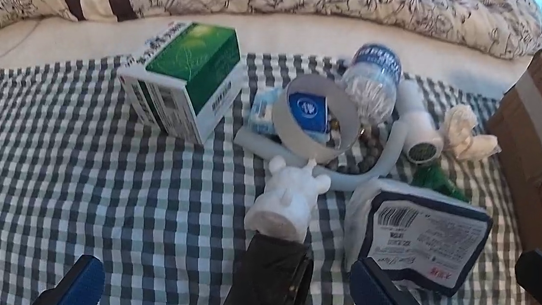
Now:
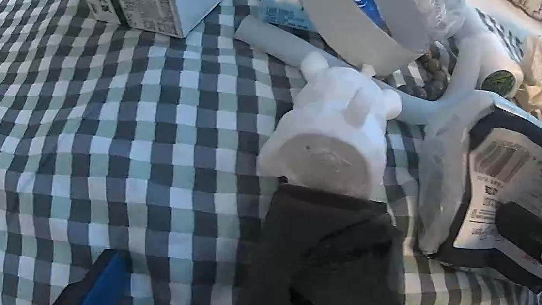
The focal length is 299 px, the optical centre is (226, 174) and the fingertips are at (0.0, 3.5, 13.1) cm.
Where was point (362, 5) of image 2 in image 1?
[314, 115]
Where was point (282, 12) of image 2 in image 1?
[261, 126]
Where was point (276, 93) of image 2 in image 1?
[256, 181]
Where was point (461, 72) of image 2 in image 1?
[389, 148]
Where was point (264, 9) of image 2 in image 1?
[251, 124]
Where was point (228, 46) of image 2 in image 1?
[229, 148]
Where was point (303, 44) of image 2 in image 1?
[275, 146]
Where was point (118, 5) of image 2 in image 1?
[160, 121]
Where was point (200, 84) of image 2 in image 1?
[212, 177]
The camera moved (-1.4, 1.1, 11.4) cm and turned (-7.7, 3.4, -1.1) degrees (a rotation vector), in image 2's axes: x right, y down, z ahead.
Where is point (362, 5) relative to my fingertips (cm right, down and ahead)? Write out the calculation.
In image 1: (314, 115)
Lens distortion: too large to triangulate
Depth by eye ≈ 14.2 cm
Right of the camera ≈ 8.0 cm
Down from the camera ≈ -9.9 cm
Offset = (right, down, depth) - fingertips = (8.0, -9.9, 14.2) - (0.0, 3.5, 13.1) = (8.0, -13.4, 1.1) cm
Between the fingers? no
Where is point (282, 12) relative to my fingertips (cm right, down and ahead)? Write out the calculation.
In image 1: (261, 126)
Lens distortion: too large to triangulate
Depth by eye ≈ 14.6 cm
Right of the camera ≈ 3.1 cm
Down from the camera ≈ -8.9 cm
Offset = (right, down, depth) - fingertips = (3.1, -8.9, 14.6) - (0.0, 3.5, 13.1) = (3.1, -12.4, 1.5) cm
Between the fingers? no
